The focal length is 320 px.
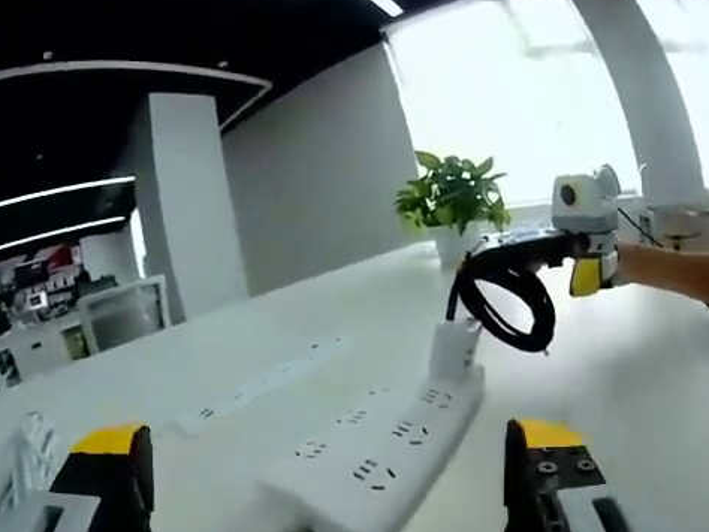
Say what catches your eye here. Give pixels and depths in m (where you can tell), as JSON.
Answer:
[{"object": "white charger", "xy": [458, 350], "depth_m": 0.239}, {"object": "white desk", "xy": [666, 399]}]

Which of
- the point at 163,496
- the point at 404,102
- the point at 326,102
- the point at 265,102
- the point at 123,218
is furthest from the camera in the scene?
the point at 123,218

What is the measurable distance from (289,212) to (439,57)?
2.10 metres

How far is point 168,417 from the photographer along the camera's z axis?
0.29 metres

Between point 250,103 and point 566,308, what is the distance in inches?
141.33

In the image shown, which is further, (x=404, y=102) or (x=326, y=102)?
(x=326, y=102)

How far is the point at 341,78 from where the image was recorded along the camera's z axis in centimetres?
251.4

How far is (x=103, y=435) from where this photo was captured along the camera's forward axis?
0.07 meters

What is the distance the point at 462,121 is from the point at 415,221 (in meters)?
1.59

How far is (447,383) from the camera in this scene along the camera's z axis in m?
0.25

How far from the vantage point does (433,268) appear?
97.3cm

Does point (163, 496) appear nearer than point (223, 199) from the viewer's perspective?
Yes

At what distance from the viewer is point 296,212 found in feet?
10.29

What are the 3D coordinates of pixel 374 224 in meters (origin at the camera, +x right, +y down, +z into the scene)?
(0.175, -0.350, 2.690)

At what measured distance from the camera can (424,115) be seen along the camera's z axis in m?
2.31

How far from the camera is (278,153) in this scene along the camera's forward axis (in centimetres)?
309.6

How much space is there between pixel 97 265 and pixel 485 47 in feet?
18.71

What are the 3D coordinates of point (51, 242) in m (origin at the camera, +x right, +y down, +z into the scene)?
(-4.783, -0.469, 3.295)
